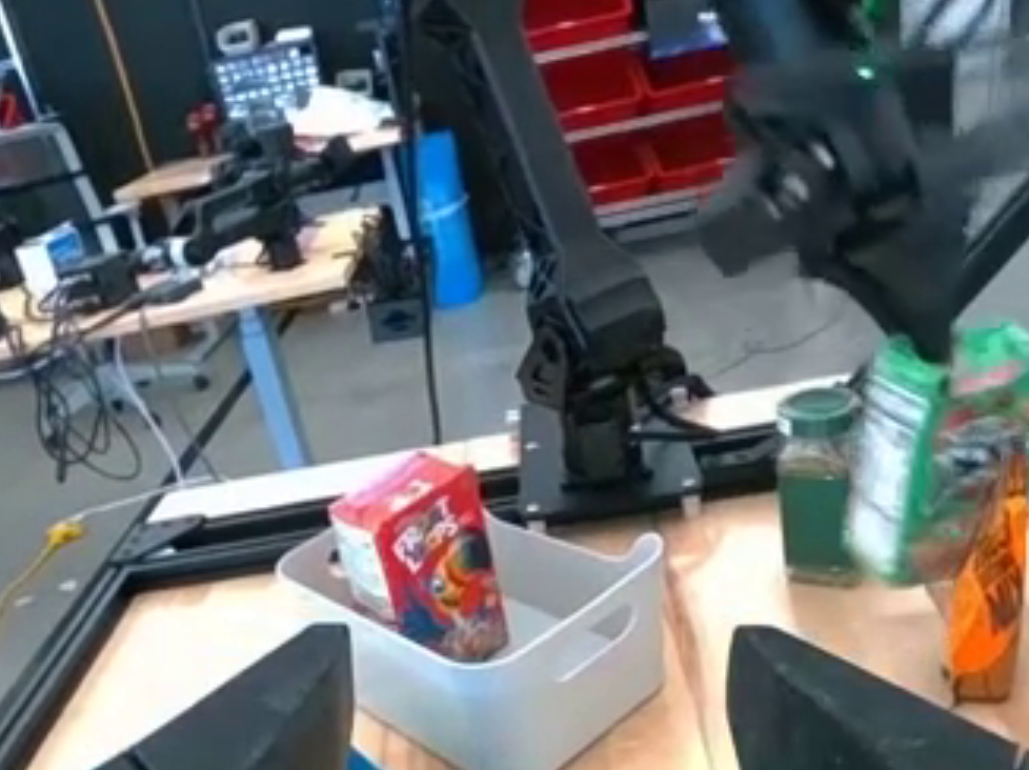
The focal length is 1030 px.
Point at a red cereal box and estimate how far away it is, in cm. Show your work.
Pixel: (405, 519)
Edges: (350, 578), (492, 548)
Size in pixels = √((492 − 350)² + (578 − 548)²) = 145 px
Real size ≈ 7.8 cm
Depth = focal length × real size / size in pixels = 1030 × 7.8 / 145 = 55.4 cm
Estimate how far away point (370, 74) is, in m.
4.190
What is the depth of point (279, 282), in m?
2.026
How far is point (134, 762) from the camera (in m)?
0.075
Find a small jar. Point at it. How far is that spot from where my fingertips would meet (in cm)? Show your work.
Where the fingertips would meet: at (548, 681), depth ≈ 11.0 cm
Small jar: at (819, 411), depth ≈ 55.7 cm
Forward = object depth − fingertip depth = 55.7 − 11.0 = 44.7 cm
Right of the fingertips ≈ 18.9 cm
Down from the fingertips ≈ -6.8 cm
Total distance = √(forward² + right² + down²) = √(44.7² + 18.9² + (-6.8)²) = 49.0 cm
